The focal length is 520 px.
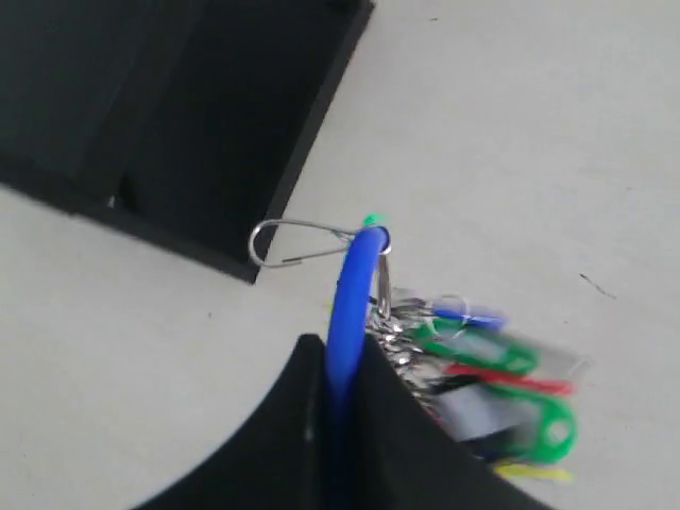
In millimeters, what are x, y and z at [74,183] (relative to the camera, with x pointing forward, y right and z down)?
(212, -106, -20)

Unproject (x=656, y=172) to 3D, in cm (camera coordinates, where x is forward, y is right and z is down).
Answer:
(31.7, 19.0, -3.6)

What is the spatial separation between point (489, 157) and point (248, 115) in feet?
0.581

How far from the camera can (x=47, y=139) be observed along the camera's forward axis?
0.212m

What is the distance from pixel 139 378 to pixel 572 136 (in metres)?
0.339

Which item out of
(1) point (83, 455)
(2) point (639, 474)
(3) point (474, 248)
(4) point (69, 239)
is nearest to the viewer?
(2) point (639, 474)

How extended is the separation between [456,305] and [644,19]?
224 mm

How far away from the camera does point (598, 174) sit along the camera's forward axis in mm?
326

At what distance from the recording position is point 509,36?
0.368 m

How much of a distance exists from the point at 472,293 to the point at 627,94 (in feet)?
0.526

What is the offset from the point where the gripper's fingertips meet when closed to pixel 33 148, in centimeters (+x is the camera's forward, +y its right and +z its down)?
(9.1, -12.1, -6.6)

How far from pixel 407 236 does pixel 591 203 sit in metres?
0.114

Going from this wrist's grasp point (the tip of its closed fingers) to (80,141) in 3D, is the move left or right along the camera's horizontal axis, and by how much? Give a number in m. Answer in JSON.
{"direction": "left", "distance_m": 0.102}

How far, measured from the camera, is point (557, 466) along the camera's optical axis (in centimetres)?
29.0

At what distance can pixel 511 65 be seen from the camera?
1.187 feet

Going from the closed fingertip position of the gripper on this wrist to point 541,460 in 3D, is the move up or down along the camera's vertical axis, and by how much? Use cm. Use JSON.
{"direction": "down", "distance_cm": 9.2}

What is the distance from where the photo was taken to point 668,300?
0.296m

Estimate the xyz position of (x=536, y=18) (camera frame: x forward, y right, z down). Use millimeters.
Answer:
(366, 137, -149)

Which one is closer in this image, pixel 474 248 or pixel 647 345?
pixel 647 345

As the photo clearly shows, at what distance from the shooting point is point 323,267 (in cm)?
36.2

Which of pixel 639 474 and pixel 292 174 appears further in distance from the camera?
pixel 292 174

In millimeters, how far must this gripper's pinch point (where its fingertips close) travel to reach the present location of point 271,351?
246

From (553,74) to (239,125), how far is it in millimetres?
221

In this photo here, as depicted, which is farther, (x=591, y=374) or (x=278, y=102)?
(x=278, y=102)

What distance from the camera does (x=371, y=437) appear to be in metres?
0.076

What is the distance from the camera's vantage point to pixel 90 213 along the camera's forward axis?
8.93 inches

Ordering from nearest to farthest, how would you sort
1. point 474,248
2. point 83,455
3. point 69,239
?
1. point 474,248
2. point 83,455
3. point 69,239
